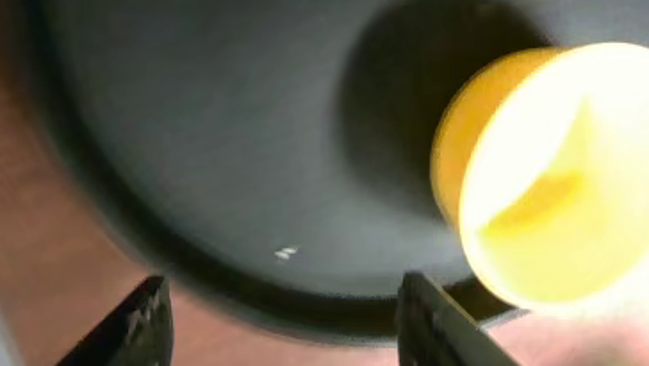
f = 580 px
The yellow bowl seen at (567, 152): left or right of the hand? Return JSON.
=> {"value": "right"}
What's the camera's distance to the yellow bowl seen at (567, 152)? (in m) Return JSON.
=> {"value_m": 0.294}
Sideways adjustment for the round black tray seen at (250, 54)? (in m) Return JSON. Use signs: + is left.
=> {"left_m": 0.016}
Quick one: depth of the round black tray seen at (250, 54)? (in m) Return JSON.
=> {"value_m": 0.238}
